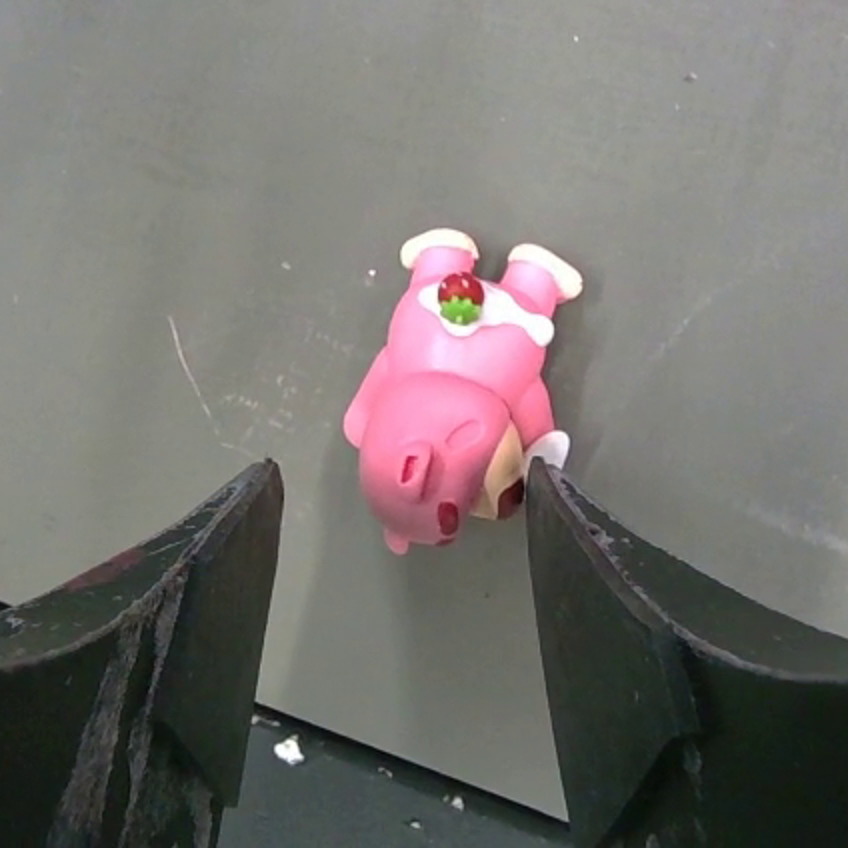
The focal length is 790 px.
- What is the separation between the fingertips and the pink figurine?
- 1.6 cm
